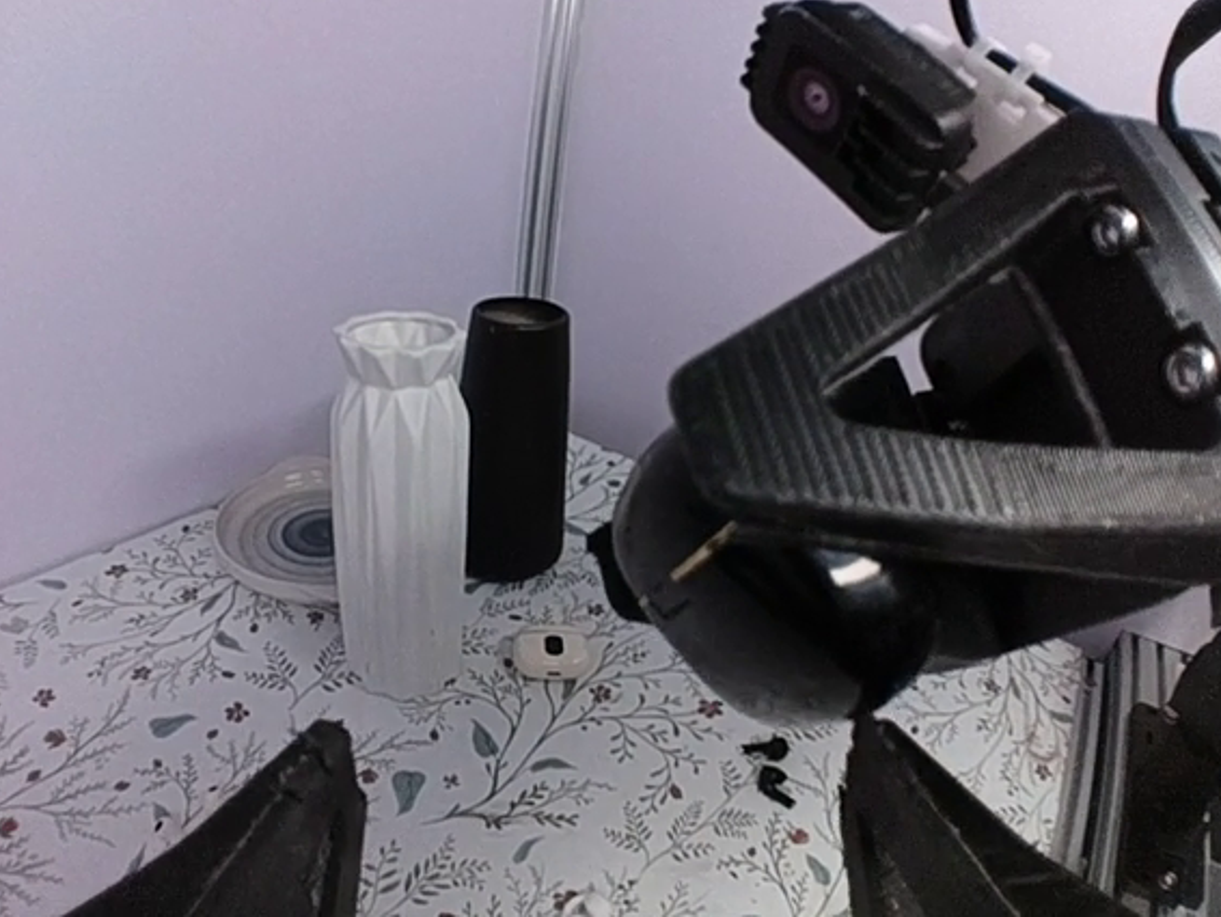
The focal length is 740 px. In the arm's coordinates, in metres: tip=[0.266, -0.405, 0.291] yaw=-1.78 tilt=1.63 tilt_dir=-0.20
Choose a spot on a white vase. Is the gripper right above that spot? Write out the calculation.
White vase: at (402, 443)
Spot straight below the gripper: (602, 762)
Gap right in the image ≈ -0.091 m
Gap up in the image ≈ 0.266 m
Image right, in the arm's axes = (cos(yaw), sin(yaw)) = (cos(-1.78), sin(-1.78)) = (-0.208, -0.978)
Image up, in the arm's axes = (-sin(yaw), cos(yaw)) = (0.978, -0.208)
Move = gap right × image right + gap up × image up = -0.091 × (-0.208, -0.978) + 0.266 × (0.978, -0.208) = (0.279, 0.034) m
Target = tip + move = (0.266, -0.405) + (0.279, 0.034) = (0.545, -0.371) m
Length of the move = √(0.279² + 0.034²) = 0.281 m
Lined up (within 0.02 m)? 0.281 ≥ 0.02, so no
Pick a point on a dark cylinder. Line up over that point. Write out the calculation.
Dark cylinder: at (516, 335)
Spot straight below the gripper: (602, 762)
Gap right in the image ≈ -0.049 m
Gap up in the image ≈ 0.407 m
Image right, in the arm's axes = (cos(yaw), sin(yaw)) = (cos(-1.78), sin(-1.78)) = (-0.208, -0.978)
Image up, in the arm's axes = (-sin(yaw), cos(yaw)) = (0.978, -0.208)
Move = gap right × image right + gap up × image up = -0.049 × (-0.208, -0.978) + 0.407 × (0.978, -0.208) = (0.408, -0.037) m
Target = tip + move = (0.266, -0.405) + (0.408, -0.037) = (0.674, -0.442) m
Length of the move = √(0.408² + (-0.037)²) = 0.410 m
Lined up before the move (within 0.02 m)? 0.410 ≥ 0.02, so no
